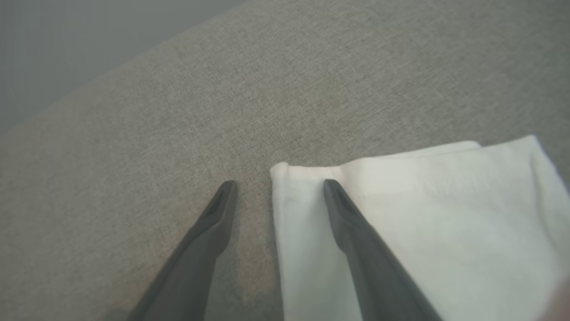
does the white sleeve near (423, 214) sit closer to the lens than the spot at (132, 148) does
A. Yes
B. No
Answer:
A. Yes
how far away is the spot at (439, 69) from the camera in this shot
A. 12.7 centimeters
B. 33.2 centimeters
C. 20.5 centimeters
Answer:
A. 12.7 centimeters
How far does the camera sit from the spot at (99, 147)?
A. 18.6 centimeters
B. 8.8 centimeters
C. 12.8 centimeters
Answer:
C. 12.8 centimeters
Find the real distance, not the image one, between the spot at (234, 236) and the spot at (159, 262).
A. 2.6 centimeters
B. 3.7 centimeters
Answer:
B. 3.7 centimeters
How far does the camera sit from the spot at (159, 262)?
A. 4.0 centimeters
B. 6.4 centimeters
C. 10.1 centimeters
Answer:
C. 10.1 centimeters
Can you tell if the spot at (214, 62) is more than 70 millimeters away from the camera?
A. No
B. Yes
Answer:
B. Yes
